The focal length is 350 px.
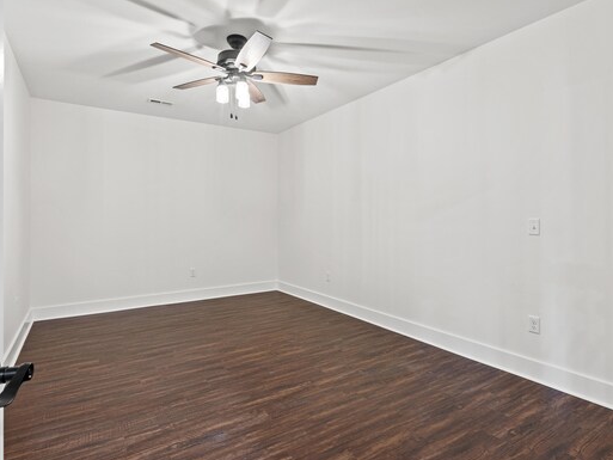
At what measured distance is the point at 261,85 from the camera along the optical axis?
372 cm

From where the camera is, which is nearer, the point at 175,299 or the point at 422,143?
the point at 422,143

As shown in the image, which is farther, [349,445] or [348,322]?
[348,322]

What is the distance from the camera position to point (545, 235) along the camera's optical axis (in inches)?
102

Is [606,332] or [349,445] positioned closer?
[349,445]

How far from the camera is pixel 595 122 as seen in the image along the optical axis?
2337 millimetres

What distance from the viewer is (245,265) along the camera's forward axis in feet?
18.2

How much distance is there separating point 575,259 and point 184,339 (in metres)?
3.27

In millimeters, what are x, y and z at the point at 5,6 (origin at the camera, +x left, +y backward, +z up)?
(1968, -2256, 1460)

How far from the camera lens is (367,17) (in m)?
2.48

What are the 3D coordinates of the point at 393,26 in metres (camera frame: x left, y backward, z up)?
(-0.64, -2.61, 1.50)

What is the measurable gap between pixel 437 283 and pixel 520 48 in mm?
2025

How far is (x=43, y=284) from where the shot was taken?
13.4 feet

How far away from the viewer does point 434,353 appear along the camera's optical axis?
3.16 meters

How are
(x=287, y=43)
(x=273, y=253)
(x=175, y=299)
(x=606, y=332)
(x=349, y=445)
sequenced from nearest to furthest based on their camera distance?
1. (x=349, y=445)
2. (x=606, y=332)
3. (x=287, y=43)
4. (x=175, y=299)
5. (x=273, y=253)

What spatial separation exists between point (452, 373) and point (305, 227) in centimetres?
291

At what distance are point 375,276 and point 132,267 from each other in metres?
3.14

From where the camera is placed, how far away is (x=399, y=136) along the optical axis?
3698mm

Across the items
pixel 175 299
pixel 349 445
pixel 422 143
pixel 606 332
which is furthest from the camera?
pixel 175 299

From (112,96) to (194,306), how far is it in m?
2.72

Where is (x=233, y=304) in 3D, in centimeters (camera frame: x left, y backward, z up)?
(100, -482, -101)

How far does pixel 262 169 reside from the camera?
5658mm

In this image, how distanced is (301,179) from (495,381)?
11.5ft
